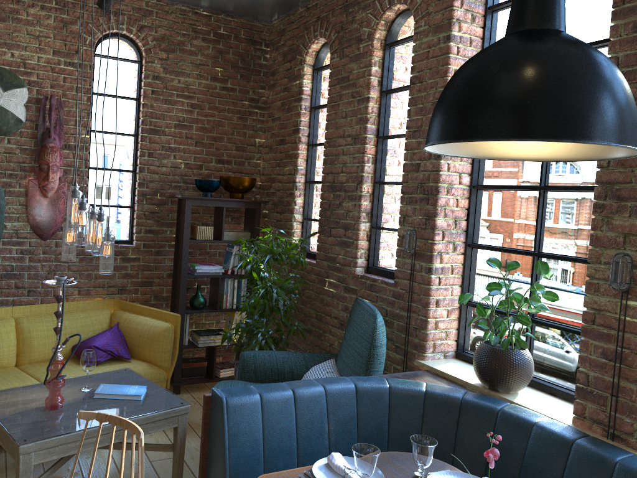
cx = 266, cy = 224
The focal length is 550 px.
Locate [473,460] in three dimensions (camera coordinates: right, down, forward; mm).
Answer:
(938, 1065, 2474)

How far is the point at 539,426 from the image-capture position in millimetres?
2312

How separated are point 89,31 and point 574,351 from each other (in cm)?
403

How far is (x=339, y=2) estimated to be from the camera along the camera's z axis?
4.08 metres

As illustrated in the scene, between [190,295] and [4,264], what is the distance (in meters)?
1.55

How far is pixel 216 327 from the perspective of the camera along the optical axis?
509cm

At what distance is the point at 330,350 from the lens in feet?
13.2

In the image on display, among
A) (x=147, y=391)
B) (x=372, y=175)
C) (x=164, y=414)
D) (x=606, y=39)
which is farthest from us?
(x=372, y=175)

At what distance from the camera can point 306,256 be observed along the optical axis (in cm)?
455

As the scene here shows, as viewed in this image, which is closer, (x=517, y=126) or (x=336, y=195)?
(x=517, y=126)

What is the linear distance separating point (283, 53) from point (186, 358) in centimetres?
282

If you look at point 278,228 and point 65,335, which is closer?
point 65,335

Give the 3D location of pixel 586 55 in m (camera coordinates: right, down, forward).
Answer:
(0.74, -0.39, 1.27)

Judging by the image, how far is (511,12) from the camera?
4.76 feet

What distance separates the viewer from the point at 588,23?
2.65 meters

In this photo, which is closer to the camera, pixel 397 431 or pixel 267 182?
pixel 397 431

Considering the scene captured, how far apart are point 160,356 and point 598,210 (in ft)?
9.99

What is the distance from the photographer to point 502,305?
2.84m

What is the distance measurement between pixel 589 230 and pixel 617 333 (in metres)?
0.60

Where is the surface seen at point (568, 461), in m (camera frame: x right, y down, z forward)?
(1.19, 0.93, 2.16)

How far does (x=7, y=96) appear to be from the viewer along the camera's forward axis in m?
4.06

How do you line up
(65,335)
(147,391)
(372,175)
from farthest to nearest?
1. (65,335)
2. (372,175)
3. (147,391)

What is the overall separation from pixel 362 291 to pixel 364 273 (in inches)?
6.6
